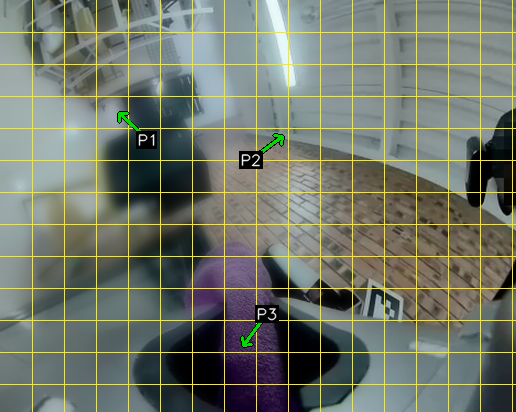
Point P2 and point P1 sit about 367.6 cm from each other.
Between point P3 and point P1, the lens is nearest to point P3.
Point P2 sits 228.6 cm from the camera.
